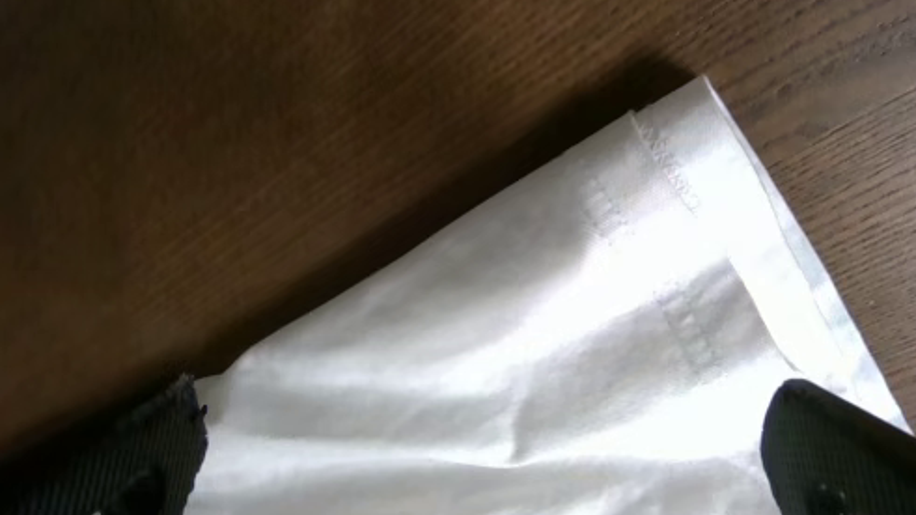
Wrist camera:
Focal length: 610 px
[request] How far ahead of the fingertips is the white shirt at (582, 340), measured along the gripper's pointing direction in cm?
[reply] 6.1 cm
[request] How should I move, left or right, to get my gripper in line with the white shirt at (582, 340)?
[reply] right
